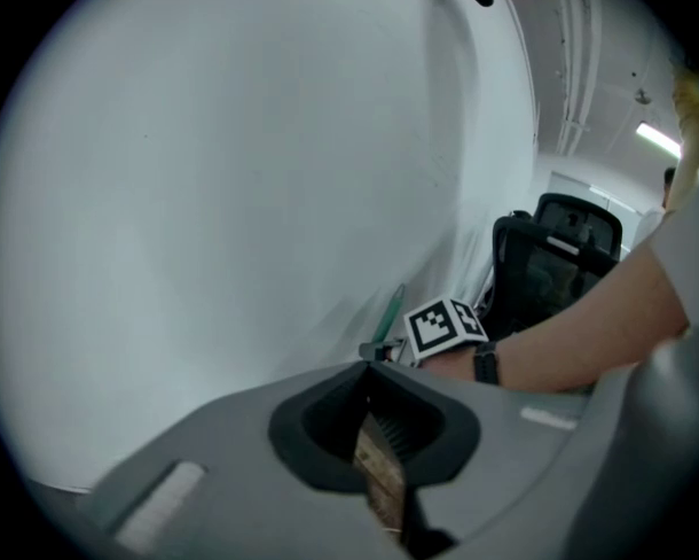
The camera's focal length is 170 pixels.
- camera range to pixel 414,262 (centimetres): 34.5
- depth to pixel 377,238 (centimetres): 24.9
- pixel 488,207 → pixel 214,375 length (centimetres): 89.0
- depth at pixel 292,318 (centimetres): 22.1
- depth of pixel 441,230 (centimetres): 36.0
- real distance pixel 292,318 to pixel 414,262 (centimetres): 25.9
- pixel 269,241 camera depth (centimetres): 16.1
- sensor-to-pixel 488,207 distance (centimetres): 52.4
